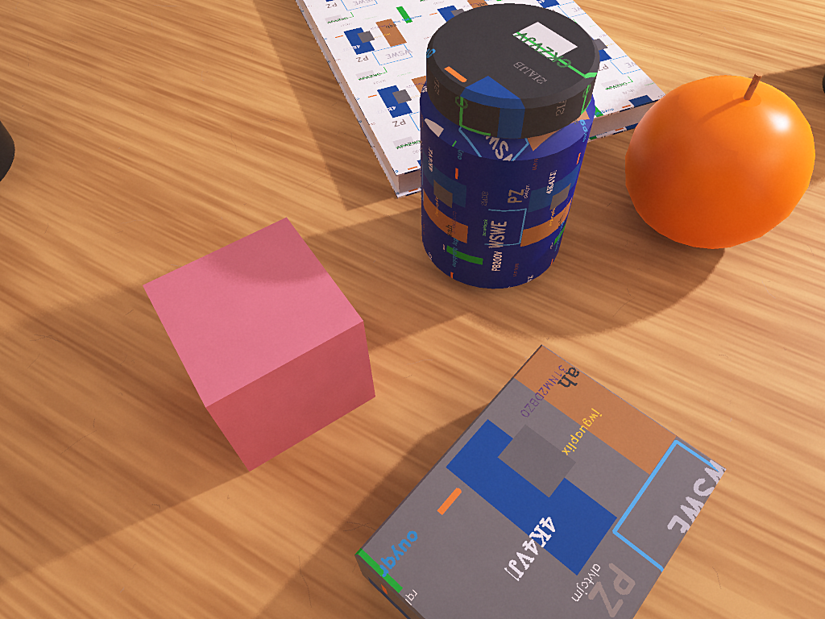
[request] Quick one: depth of the box at column 542, row 508? (in millimetres) Answer in a sentence.
[reply] The box at column 542, row 508 sits about 183 millimetres away.
[request] Find the distance between the box at column 542, row 508 and the jar at column 503, row 140. (in millimetres) Tell me briefly.
[reply] Roughly 113 millimetres in a straight line.
[request] Who's closer to the camera, point column 586, row 158 or the jar at column 503, row 140? Answer in a sentence.
[reply] The jar at column 503, row 140 is closer.
[request] So how far away from us is the block at column 266, row 340 in this picture? (in millimetres) Tell me briefly.
[reply] Looks like 190 millimetres.
[request] Need the farther of point column 652, row 434 and point column 747, row 182 from the camera. Answer in a sentence.
[reply] Point column 747, row 182 sits farther back.
[request] What's the depth to point column 298, row 326? (in millimetres) Tell me briefly.
[reply] Looks like 193 millimetres.
